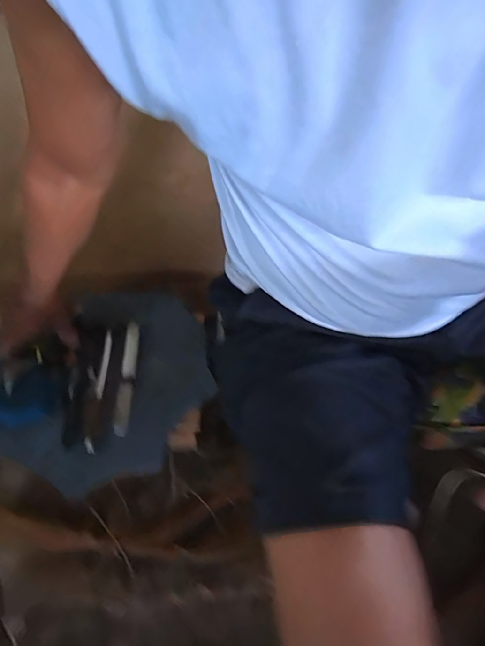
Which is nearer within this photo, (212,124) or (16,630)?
(212,124)

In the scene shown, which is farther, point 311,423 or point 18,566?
point 18,566

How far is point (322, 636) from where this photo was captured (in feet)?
0.876

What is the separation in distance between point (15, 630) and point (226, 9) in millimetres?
900

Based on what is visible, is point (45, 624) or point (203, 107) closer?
point (203, 107)

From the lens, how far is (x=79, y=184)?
384 millimetres

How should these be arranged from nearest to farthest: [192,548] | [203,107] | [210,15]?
[210,15] → [203,107] → [192,548]

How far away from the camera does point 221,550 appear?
644mm

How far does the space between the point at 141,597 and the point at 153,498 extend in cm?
15.6

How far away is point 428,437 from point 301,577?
0.243 metres

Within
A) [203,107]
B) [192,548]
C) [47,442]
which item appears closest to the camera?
[203,107]

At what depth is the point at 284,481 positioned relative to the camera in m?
0.319

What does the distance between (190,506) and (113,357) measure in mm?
307

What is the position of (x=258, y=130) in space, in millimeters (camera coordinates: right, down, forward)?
(8, -102, 198)

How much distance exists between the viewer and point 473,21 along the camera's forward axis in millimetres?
141

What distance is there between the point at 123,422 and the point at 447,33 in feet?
2.035

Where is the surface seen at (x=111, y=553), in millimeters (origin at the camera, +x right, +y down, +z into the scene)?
(-235, 415, 672)

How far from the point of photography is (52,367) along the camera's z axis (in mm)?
641

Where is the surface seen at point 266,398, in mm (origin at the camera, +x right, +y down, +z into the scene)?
(24, 77, 382)

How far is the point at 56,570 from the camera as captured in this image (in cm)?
68.6

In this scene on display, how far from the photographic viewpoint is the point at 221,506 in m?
0.677

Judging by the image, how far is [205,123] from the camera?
20.0cm

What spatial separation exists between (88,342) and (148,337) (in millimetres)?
106
